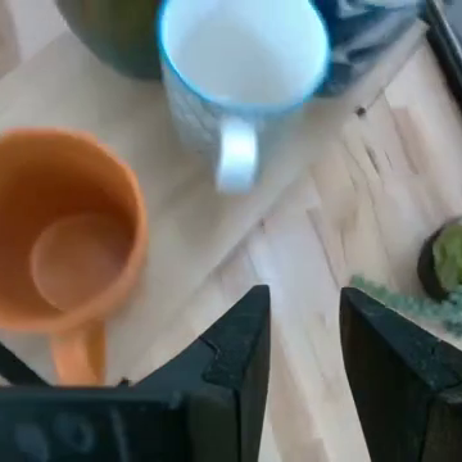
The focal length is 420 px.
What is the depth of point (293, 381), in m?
0.404
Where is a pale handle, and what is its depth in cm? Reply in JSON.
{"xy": [238, 166], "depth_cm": 21.0}
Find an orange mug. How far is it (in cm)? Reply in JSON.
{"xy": [35, 229], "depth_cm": 24.8}
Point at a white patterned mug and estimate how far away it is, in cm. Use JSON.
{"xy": [243, 46], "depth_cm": 20.4}
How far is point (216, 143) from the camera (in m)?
0.245
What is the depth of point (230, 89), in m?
0.196
